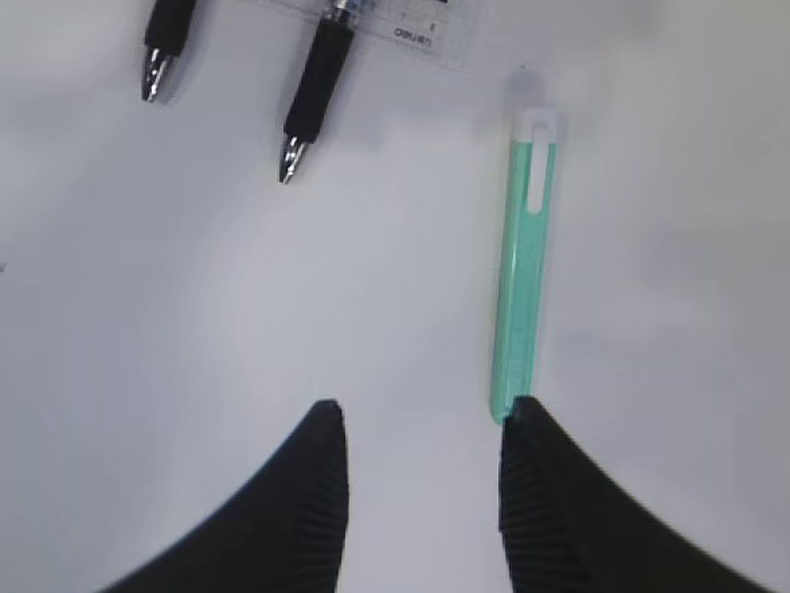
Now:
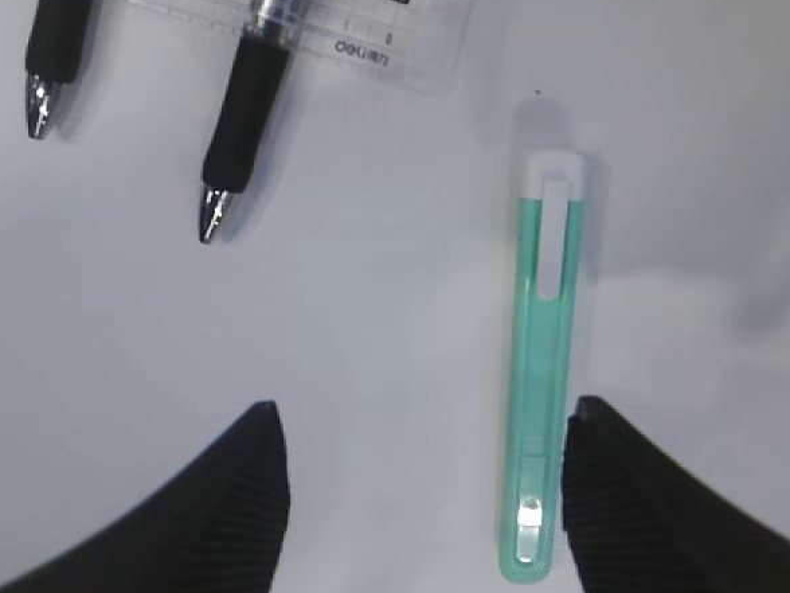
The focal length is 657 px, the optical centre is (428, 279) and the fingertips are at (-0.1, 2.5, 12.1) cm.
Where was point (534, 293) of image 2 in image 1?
[524, 209]
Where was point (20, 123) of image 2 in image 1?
[134, 87]
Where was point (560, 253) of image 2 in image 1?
[543, 180]
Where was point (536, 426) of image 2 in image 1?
[521, 309]
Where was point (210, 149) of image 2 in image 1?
[292, 107]
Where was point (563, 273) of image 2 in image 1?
[544, 194]
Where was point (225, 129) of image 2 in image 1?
[303, 92]
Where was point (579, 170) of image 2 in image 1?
[556, 120]
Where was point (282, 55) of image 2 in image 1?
[349, 36]
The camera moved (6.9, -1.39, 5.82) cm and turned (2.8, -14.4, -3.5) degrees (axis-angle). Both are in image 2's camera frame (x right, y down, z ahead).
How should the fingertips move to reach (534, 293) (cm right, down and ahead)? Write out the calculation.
In image 1: (524, 209)
Lens distortion: small
With the camera's turn undone = (524, 209) rotated by (-2.8, 14.4, 3.5) degrees = (706, 249)
Shift in x = 706 - 534 = 172 px
Pixels from centre = 706 - 428 = 278 px
Depth = (focal length * move right - pixels from centre * move ahead) / shift = (657 * 6.9 - 278 * 5.82) / 172 = (4533.3 - 1617.96) / 172 = 2915.34 / 172 = 16.9 cm
Right of the camera = (x - centre x) * depth / focal length = (534 - 428) * 16.9 / 657 = 2.7 cm
Down from the camera = (y - centre y) * depth / focal length = (293 - 279) * 16.9 / 657 = 0.4 cm
From the fingertips = (right, down, depth) - fingertips = (2.7, 0.4, 16.9) - (-0.1, 2.5, 12.1) = (2.8, -2.1, 4.8) cm
Would closing now pinch that exact spot? no
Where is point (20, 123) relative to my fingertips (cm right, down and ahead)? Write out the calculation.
In image 1: (134, 87)
Lens distortion: small
With the camera's turn undone = (134, 87) rotated by (-2.8, 14.4, 3.5) degrees = (328, 123)
Shift in x = 328 - 20 = 308 px
Pixels from centre = 328 - 428 = -100 px
Depth = (focal length * move right - pixels from centre * move ahead) / shift = (657 * 6.9 - (-100) * 5.82) / 308 = (4533.3 - (-582)) / 308 = 5115.3 / 308 = 16.6 cm
Right of the camera = (x - centre x) * depth / focal length = (20 - 428) * 16.6 / 657 = -10.3 cm
Down from the camera = (y - centre y) * depth / focal length = (123 - 279) * 16.6 / 657 = -3.9 cm
From the fingertips = (right, down, depth) - fingertips = (-10.3, -3.9, 16.6) - (-0.1, 2.5, 12.1) = (-10.2, -6.4, 4.5) cm
Would closing now pinch that exact spot? no
